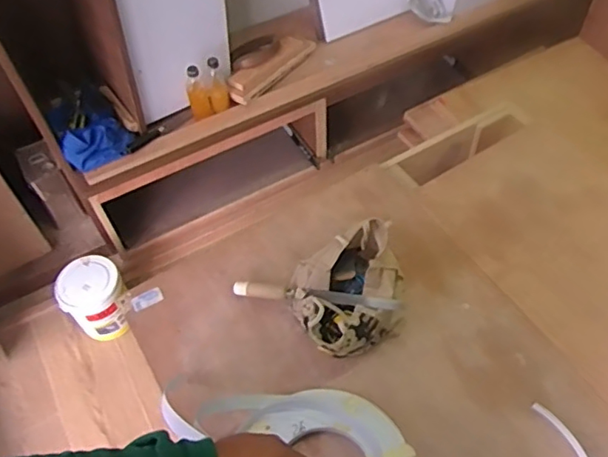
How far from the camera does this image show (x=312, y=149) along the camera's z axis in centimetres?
182.2

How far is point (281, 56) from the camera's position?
1.645m

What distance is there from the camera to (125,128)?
1532 millimetres

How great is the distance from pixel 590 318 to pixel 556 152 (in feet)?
1.275

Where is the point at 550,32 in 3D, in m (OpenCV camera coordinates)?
(0.890, -0.707, 2.000)

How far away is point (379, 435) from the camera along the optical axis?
0.844 metres

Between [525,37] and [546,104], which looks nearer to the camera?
[546,104]

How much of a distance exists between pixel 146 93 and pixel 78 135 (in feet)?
0.665

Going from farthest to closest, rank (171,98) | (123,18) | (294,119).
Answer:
(294,119) > (171,98) > (123,18)

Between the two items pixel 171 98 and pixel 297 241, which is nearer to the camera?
pixel 297 241

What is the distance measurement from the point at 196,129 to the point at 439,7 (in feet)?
2.821

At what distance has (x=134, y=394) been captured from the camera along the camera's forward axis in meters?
1.565

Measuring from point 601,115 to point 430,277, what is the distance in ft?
3.416

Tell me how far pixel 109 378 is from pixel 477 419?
1.079 meters

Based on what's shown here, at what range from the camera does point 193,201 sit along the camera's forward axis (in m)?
1.772

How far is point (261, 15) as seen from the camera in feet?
5.817

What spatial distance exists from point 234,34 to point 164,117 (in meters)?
0.417

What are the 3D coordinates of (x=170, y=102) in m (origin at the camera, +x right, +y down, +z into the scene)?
(-0.368, -0.346, 1.533)

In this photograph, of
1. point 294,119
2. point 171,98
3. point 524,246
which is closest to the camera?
point 524,246

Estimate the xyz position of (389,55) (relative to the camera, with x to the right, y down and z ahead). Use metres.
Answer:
(0.273, -0.551, 1.776)

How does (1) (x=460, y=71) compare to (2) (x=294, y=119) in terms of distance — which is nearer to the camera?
(2) (x=294, y=119)

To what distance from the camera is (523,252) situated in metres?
1.046

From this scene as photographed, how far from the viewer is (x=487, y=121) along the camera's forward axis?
1.282m
